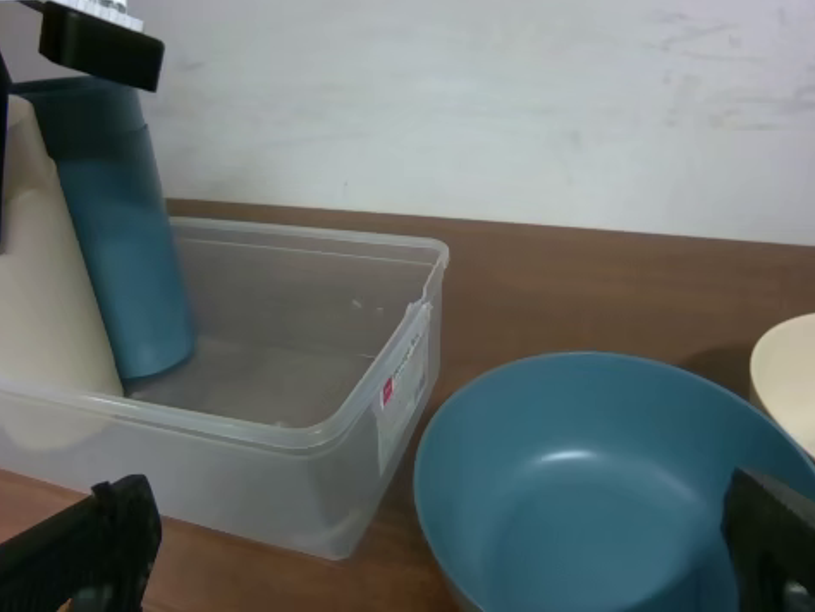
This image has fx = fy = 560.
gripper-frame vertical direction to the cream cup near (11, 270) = down
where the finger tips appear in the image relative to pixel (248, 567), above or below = above
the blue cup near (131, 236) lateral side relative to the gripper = left
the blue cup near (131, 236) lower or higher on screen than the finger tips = higher
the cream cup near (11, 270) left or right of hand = left
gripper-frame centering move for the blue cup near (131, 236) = left: 18.9 centimetres / down: 3.8 centimetres
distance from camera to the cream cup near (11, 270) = 27.5 centimetres
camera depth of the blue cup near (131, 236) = 35.3 centimetres
